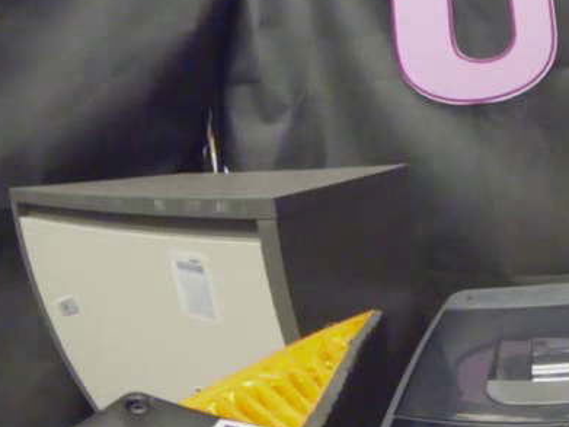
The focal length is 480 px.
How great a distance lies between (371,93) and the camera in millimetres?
587

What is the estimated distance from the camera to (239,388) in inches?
4.62

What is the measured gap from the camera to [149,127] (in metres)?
0.744

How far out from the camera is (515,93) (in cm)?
49.1

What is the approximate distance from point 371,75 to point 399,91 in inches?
1.81

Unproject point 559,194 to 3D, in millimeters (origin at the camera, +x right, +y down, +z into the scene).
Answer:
(319, -20, 491)

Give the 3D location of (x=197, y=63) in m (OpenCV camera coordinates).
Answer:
(-0.155, -0.252, 0.724)

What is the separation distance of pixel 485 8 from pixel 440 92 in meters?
0.134

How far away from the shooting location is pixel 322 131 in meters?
0.642

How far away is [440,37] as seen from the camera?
52.2 centimetres

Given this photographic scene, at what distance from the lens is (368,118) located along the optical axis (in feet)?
1.957

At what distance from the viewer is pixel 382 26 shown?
568 millimetres

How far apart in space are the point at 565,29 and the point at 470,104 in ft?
0.514

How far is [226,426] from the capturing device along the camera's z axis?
93 mm

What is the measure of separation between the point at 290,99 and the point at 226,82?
5.13 inches

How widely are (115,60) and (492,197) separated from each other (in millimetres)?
604

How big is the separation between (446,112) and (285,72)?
0.251 metres

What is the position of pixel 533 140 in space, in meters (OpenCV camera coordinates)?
(0.285, -0.095, 0.490)
